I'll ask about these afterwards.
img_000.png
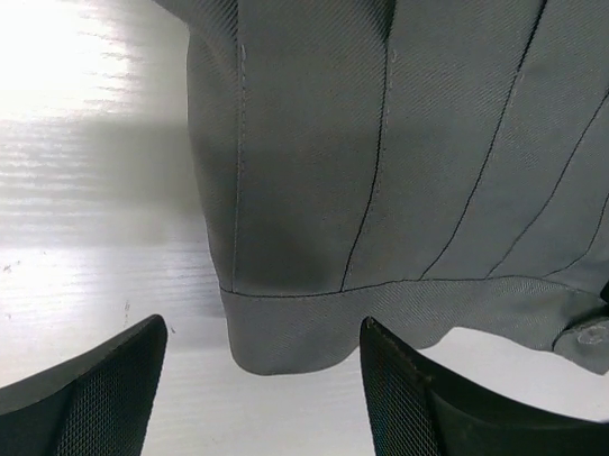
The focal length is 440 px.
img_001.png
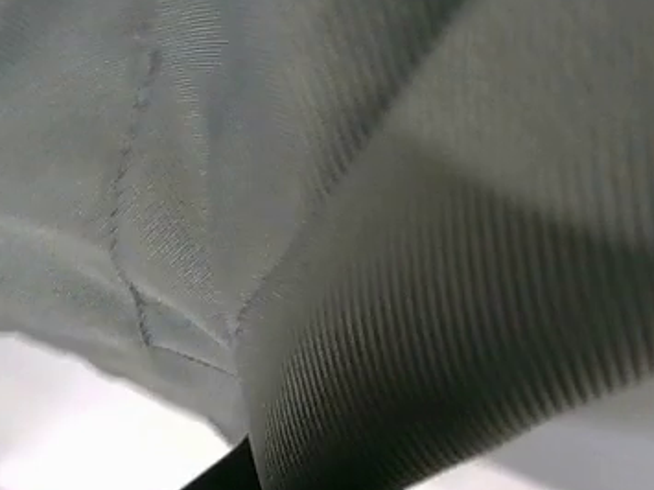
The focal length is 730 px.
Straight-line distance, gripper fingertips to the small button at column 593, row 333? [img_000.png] ~18.8 cm
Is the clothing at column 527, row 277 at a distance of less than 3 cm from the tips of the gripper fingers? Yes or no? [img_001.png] no
